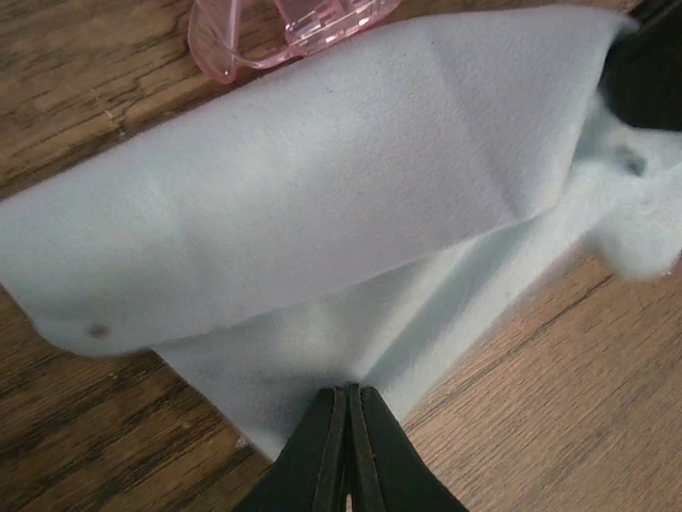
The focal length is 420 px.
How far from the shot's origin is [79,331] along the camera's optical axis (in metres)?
0.079

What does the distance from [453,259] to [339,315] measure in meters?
0.030

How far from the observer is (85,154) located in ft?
0.265

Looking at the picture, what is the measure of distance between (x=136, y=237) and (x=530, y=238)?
0.089 metres

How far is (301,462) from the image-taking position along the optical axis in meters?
0.060

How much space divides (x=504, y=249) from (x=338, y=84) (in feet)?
0.183

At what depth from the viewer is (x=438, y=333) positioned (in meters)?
0.101

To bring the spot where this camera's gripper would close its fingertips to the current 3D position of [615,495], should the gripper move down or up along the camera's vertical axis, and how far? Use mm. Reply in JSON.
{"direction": "down", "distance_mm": 38}

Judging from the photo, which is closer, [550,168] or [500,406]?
[550,168]

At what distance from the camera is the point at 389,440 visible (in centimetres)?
6.7

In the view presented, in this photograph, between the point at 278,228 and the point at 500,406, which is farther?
the point at 500,406

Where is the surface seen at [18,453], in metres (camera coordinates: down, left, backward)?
(0.037, 0.062, -0.079)

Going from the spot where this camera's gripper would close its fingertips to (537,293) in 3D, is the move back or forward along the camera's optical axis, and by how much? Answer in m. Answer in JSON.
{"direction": "forward", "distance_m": 0.020}

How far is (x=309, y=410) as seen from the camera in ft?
0.261

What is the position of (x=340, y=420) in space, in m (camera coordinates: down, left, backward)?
(0.029, 0.001, -0.075)

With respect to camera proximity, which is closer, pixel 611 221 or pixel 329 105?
pixel 329 105

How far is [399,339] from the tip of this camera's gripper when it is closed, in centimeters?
2.0

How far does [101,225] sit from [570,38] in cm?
9.5

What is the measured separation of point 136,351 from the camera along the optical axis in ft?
0.276

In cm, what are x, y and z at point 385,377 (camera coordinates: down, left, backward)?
(2.8, -0.9, -9.9)

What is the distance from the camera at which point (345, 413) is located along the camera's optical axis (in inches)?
3.14

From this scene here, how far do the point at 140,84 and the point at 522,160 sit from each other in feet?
0.260

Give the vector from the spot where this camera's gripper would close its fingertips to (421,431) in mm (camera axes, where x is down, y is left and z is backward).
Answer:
(9, -19, -11)

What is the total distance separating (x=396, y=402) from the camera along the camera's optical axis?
0.330 ft

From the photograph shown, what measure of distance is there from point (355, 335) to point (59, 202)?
64 millimetres
